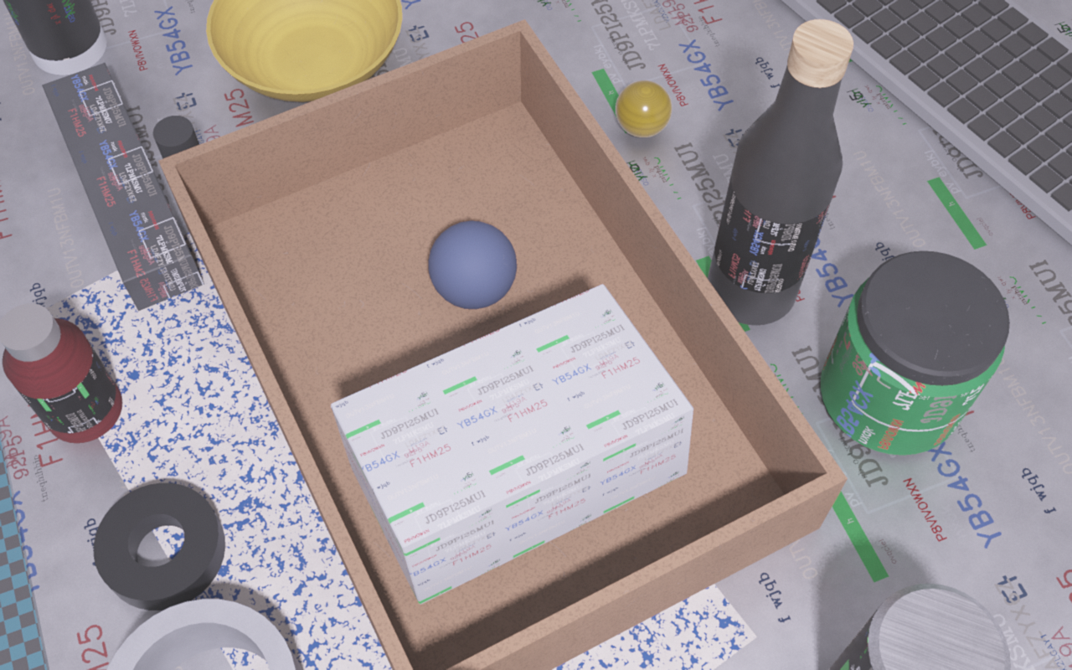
From this vantage point, how far off is the jar seen at (914, 352)? (Unit: inches) Leave out the unit.
=> 26.4
Pick the nearer of the point at (1047, 357) and the box seen at (514, 440).
=> box seen at (514, 440)
Compute the depth of the point at (340, 535) in camera coordinates. (Unit: inches) Leave out the unit.
=> 25.5
Tell me the distance between the camera and the bowl seen at (302, 43). (Unit: inches) Leave out the unit.
=> 36.0
What's the camera depth reading for the point at (94, 554)? (Unit: inches) Leave out the unit.
=> 27.6
